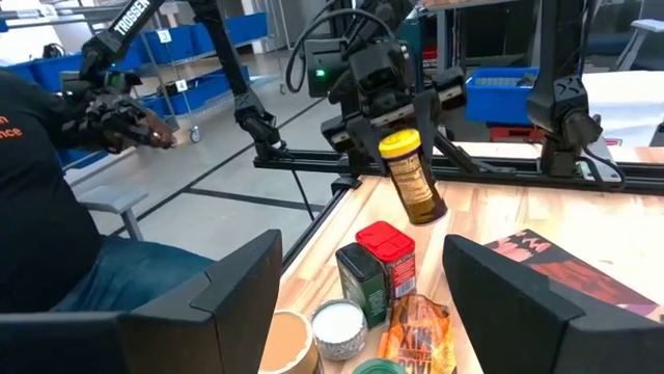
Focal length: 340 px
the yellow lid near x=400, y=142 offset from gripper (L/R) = right 2.4 in
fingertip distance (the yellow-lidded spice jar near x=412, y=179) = 11.2 in
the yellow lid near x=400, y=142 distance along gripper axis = 10.6 in
